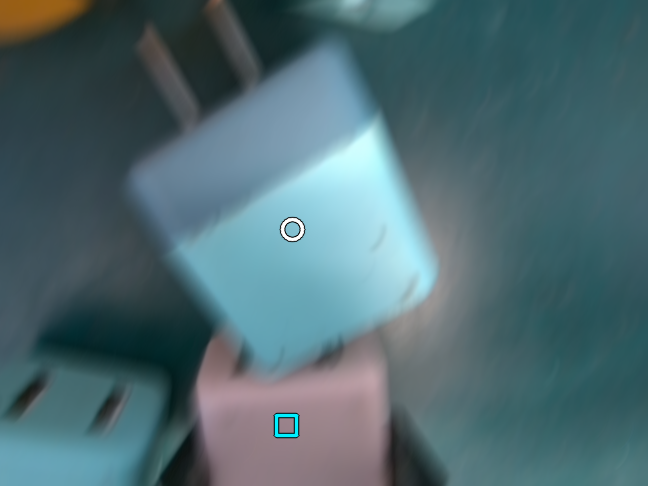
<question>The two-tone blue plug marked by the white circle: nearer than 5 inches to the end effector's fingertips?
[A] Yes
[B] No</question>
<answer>[A]</answer>
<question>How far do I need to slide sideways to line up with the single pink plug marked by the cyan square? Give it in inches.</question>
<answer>0.1 inches left</answer>
